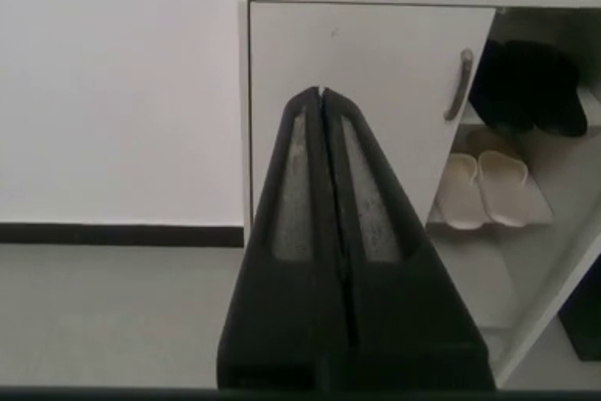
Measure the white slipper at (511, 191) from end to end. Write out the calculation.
Physical size ≈ 13.7 cm
Endpoints: (499, 153), (522, 224)
Size in pixels = √((522 − 499)² + (224 − 153)²) = 75 px
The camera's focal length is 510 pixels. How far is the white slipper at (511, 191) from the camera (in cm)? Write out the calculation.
Distance = focal length × physical size / size in pixels = 510 × 13.7 / 75 = 93.2 cm
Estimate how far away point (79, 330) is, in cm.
108.0
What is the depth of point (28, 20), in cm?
85.2
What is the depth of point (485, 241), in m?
1.097
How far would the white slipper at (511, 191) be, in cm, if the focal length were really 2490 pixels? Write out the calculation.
Distance = focal length × physical size / size in pixels = 2490 × 13.7 / 75 = 454.8 cm
